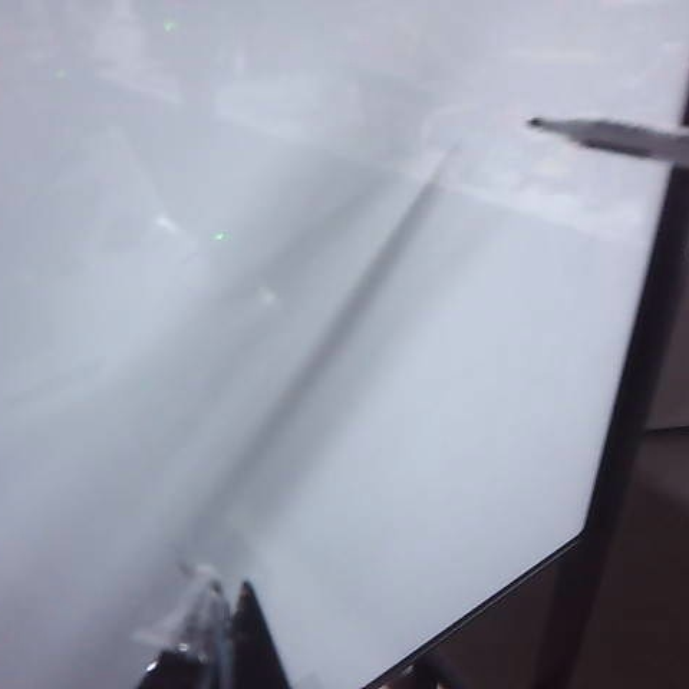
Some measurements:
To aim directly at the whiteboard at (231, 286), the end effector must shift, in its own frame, down.
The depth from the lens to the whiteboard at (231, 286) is 29.6 cm.
